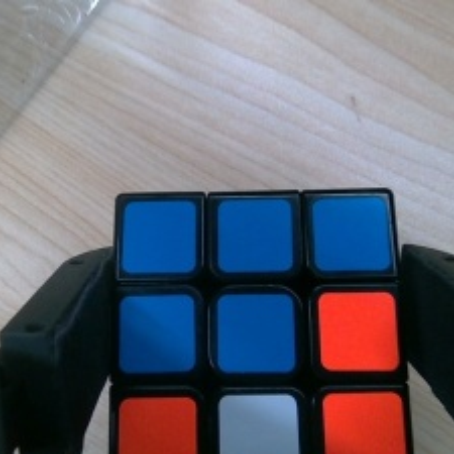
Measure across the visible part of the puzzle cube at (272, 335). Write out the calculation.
Physical span ~ 5.6 cm
Endpoints: (116, 335), (400, 335)
Span in pixels = 400 - 116 = 284 px
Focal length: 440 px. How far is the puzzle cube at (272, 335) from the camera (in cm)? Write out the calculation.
Distance from the camera = focal length * physical span / span in pixels = 440 * 5.6 / 284 = 8.7 cm
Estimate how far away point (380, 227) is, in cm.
9.1
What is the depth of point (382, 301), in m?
0.088
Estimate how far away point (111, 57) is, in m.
0.155
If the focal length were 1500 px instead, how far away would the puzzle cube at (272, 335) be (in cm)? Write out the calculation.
Distance from the camera = focal length * physical span / span in pixels = 1500 * 5.6 / 284 = 29.6 cm
